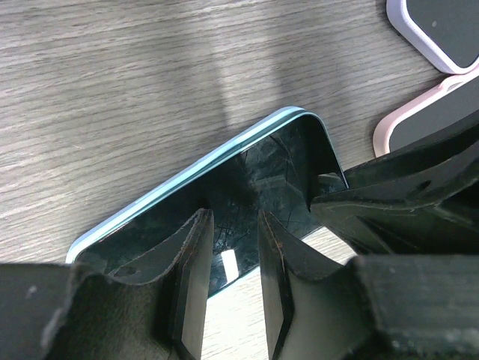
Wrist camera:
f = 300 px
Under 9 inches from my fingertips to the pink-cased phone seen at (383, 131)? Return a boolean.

True

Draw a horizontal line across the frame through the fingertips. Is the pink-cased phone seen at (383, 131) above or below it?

Above

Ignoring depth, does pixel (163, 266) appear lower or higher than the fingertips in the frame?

Lower

